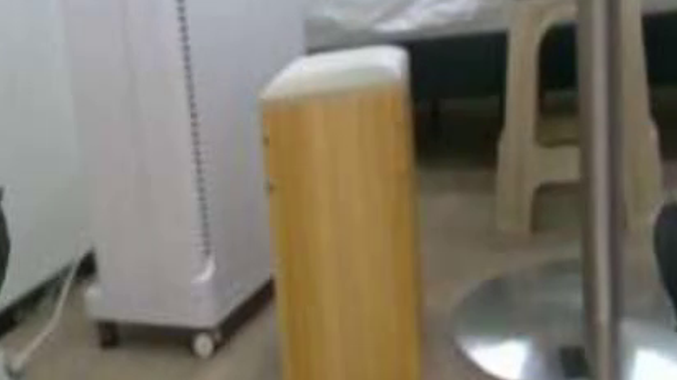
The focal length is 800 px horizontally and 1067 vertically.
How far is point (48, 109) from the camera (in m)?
1.974
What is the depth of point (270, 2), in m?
1.674
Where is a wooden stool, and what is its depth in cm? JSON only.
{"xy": [337, 111], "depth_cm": 122.3}
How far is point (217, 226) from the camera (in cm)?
152.4
